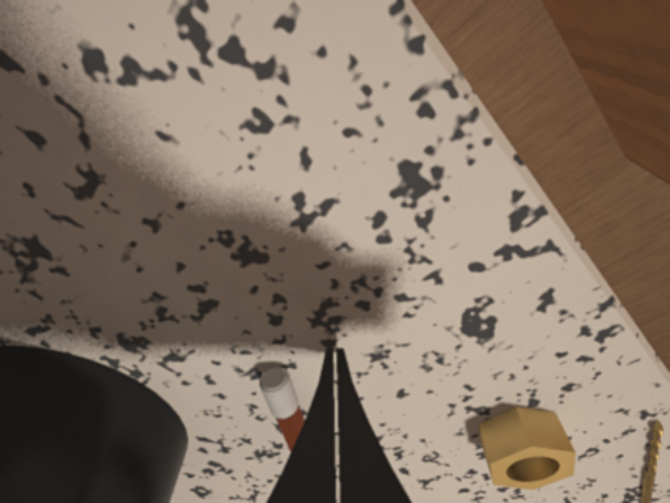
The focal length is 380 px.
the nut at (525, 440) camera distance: 119 millimeters
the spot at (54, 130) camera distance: 77 millimeters
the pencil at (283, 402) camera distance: 114 millimeters
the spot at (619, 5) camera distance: 586 millimeters
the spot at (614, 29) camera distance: 643 millimeters
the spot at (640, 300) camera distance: 1295 millimeters
